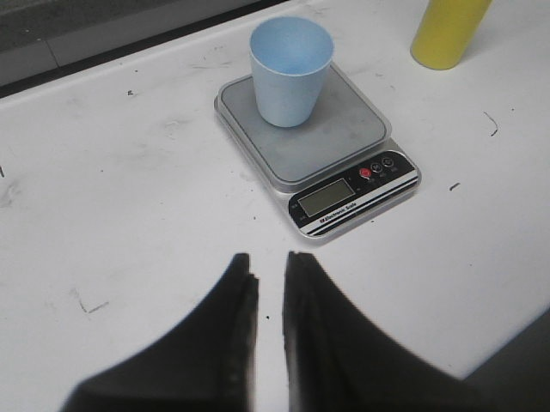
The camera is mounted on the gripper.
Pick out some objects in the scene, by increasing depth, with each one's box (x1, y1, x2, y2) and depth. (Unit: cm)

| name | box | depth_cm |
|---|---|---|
| light blue cup | [250, 17, 334, 127] | 41.6 |
| silver digital kitchen scale | [215, 64, 421, 239] | 41.6 |
| yellow cylindrical container | [411, 0, 492, 70] | 49.0 |

